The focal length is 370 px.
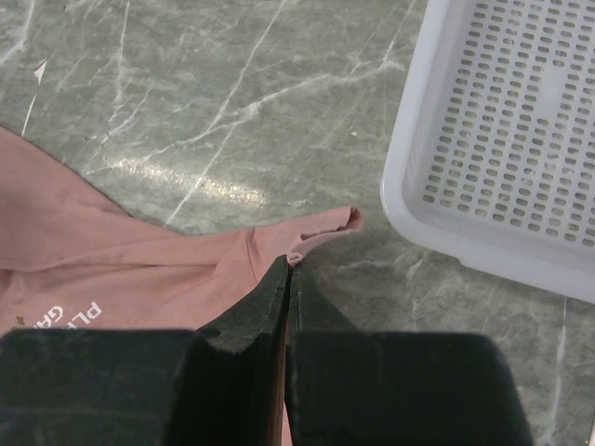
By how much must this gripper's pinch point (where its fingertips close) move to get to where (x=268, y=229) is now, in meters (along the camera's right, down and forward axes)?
(-0.028, -0.010, 0.190)

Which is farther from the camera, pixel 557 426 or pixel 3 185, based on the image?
pixel 3 185

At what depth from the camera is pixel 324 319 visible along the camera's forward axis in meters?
0.084

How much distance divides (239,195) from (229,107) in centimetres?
8.9

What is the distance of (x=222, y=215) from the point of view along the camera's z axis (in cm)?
35.2

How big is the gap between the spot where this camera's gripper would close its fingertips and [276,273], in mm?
28

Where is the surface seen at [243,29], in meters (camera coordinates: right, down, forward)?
(-0.062, -0.193, 0.365)

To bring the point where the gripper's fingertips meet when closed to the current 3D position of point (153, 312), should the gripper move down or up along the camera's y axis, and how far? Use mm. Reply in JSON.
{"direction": "down", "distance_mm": 68}

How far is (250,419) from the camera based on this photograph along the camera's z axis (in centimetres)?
6.2

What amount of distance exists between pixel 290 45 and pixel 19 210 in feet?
1.055

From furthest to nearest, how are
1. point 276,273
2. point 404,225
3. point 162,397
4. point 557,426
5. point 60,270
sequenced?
point 60,270
point 557,426
point 404,225
point 276,273
point 162,397

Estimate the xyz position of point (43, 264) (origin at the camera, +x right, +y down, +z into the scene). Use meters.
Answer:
(-0.263, 0.043, 0.363)

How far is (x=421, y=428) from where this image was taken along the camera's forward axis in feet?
0.092

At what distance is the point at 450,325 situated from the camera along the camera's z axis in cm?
32.8

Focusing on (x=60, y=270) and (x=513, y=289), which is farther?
(x=60, y=270)

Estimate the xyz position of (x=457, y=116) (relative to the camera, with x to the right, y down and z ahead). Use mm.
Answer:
(142, -97, 336)

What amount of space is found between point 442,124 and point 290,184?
0.498ft

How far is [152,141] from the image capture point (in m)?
0.364

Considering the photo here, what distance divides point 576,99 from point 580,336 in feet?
0.696

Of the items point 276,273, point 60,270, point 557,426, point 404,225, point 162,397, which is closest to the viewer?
point 162,397

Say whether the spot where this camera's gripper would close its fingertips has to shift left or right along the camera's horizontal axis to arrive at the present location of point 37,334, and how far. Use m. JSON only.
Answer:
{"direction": "left", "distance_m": 0.020}

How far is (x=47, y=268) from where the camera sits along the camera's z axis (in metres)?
0.362

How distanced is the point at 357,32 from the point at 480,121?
0.475 feet

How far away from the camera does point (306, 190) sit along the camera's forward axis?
347 mm

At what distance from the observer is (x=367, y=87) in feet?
1.148

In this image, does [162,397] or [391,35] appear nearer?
[162,397]

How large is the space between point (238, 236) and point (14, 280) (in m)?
0.235
